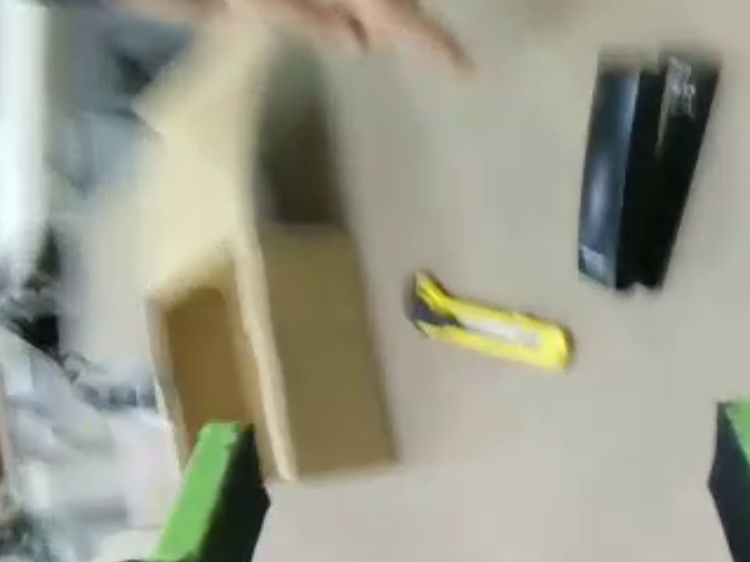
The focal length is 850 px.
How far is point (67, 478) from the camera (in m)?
3.086
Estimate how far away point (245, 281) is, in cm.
58.1
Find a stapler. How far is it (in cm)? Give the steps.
Position in the image: (647, 172)
Edge pixels: (584, 158), (691, 176)
Size in pixels = √((691 − 584)² + (176 − 158)²) = 109 px
Actual size ≈ 5.2 cm
Distance from the camera = focal length × actual size / size in pixels = 850 × 5.2 / 109 = 40.6 cm
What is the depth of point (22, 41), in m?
1.832
